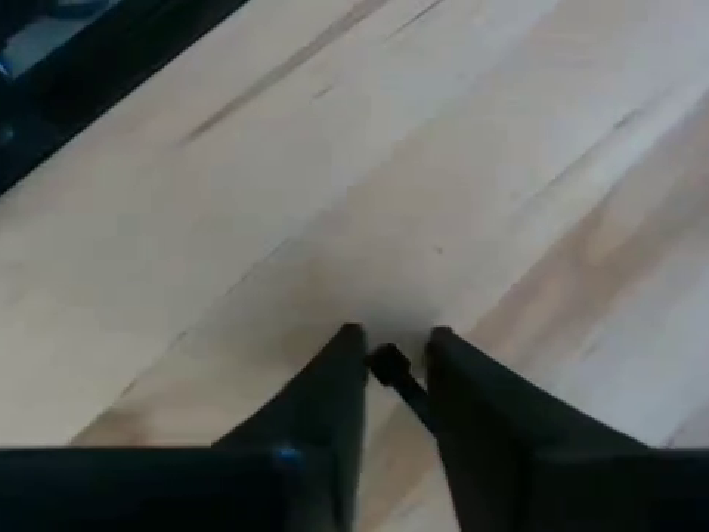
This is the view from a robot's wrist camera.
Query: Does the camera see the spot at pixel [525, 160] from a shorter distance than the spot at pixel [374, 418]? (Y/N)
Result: N
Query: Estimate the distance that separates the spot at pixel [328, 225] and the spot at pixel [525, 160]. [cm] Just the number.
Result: 4.3
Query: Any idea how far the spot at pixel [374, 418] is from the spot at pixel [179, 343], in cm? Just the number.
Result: 4.4
